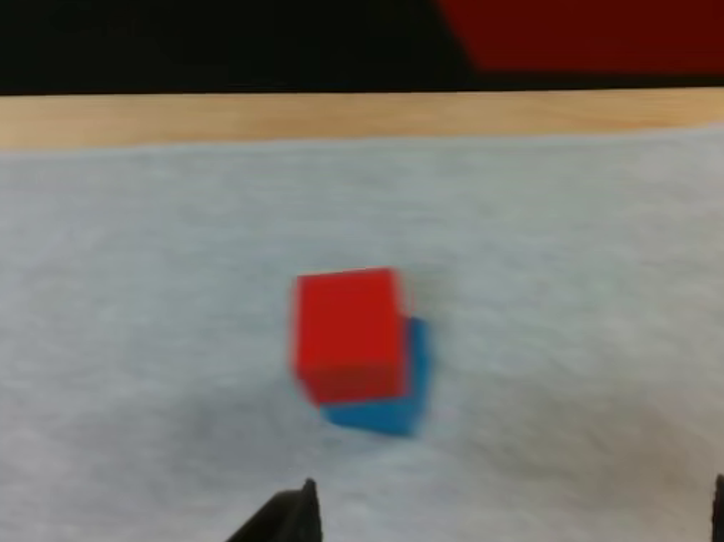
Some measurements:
Question: Planning a pinch grasp on the red cube at pixel (350, 323): how wide is it? Roughly is fine.
Answer: 4 cm

Question: Between the red cube at pixel (350, 323) and the blue cube at pixel (389, 415), how far is it? Roughly is fine.
Answer: 6 cm

